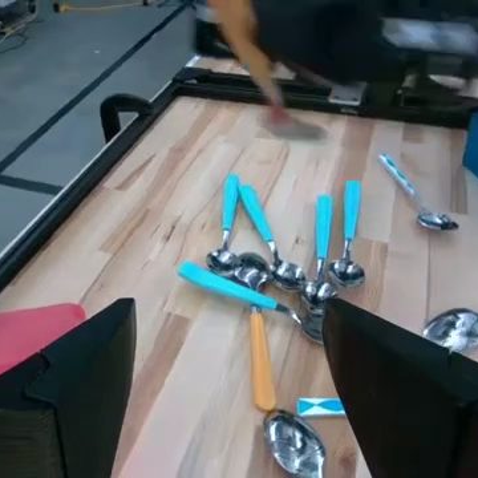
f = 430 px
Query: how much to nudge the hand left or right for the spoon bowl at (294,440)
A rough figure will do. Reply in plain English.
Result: The left/right gap between the gripper fingers and the spoon bowl at (294,440) measures 74 millimetres to the right.
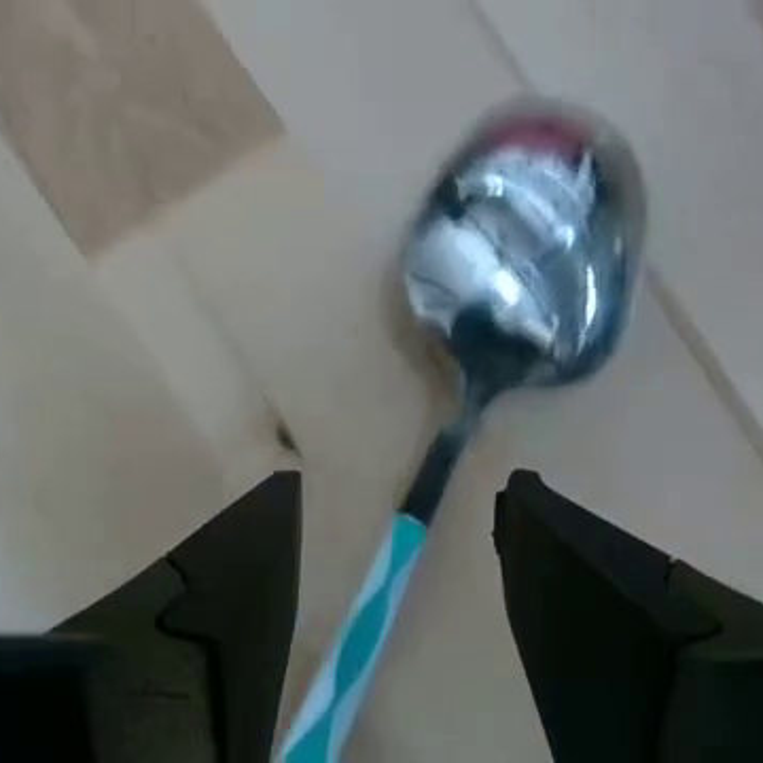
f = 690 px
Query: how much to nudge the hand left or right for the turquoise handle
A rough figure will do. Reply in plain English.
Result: The left/right gap between the gripper fingers and the turquoise handle measures 11 millimetres to the left.
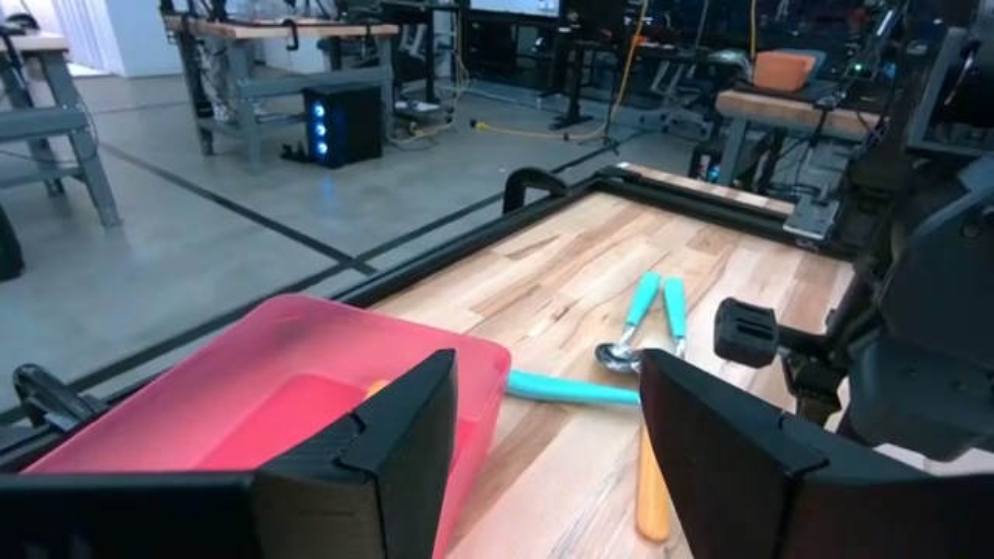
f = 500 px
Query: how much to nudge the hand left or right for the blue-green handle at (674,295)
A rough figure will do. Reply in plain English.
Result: The left/right gap between the gripper fingers and the blue-green handle at (674,295) measures 167 millimetres to the right.
